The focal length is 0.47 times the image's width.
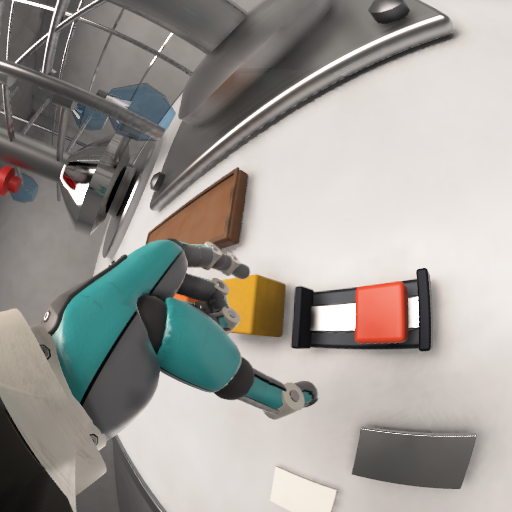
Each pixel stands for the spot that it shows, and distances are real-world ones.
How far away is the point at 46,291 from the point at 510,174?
5.057 meters

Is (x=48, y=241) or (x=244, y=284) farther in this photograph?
(x=48, y=241)

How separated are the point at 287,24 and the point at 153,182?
21.24 inches

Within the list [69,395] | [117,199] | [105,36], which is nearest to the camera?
[69,395]

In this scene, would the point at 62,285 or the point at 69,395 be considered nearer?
the point at 69,395

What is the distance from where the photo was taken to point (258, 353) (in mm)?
240

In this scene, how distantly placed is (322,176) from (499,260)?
19.5 centimetres

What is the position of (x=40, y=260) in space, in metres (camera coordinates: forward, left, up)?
(3.120, 3.943, -0.082)

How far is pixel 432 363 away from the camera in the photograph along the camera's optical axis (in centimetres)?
12.1

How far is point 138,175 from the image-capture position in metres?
1.052

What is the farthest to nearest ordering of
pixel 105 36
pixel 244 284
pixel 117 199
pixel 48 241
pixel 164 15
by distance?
pixel 48 241
pixel 105 36
pixel 117 199
pixel 164 15
pixel 244 284

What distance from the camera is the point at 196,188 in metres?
0.511

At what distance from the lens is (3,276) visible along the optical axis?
2522 mm

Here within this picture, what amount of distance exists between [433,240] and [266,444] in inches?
9.54

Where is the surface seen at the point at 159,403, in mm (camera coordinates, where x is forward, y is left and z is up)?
(371, 184, -282)

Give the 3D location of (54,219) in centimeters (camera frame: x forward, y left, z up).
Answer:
(339.8, 385.7, 69.9)

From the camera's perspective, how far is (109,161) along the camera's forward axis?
1.004 meters

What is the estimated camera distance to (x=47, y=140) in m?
3.272

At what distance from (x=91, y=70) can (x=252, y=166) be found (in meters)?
4.598

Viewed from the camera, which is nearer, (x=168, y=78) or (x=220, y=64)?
(x=220, y=64)

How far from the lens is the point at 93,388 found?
0.033 meters

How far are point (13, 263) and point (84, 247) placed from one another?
1535 millimetres

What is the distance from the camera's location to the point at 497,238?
0.346ft
